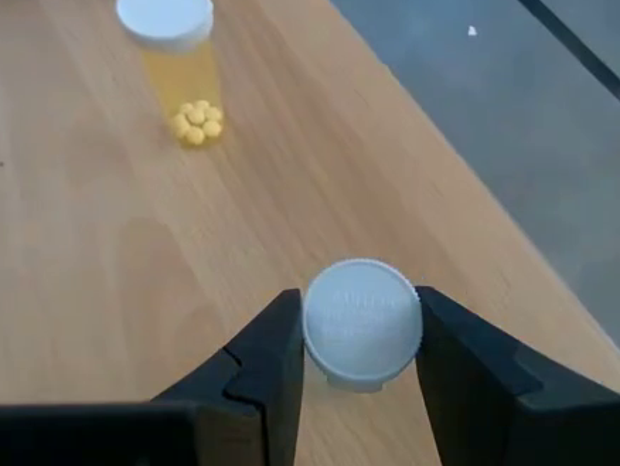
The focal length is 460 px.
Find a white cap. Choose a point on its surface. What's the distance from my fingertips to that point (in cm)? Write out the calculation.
Where the fingertips would meet: at (361, 306), depth ≈ 10.9 cm
White cap: at (360, 305), depth ≈ 9.8 cm
Forward = object depth - fingertip depth = 9.8 - 10.9 = -1.1 cm
Right of the fingertips ≈ -0.1 cm
Down from the fingertips ≈ -0.2 cm
Total distance = √(forward² + right² + down²) = √((-1.1)² + (-0.1)² + (-0.2)²) = 1.1 cm
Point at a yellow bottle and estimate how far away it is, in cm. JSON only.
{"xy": [164, 7], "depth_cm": 12.8}
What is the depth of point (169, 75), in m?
0.140
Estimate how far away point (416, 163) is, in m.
0.186
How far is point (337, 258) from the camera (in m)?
0.168
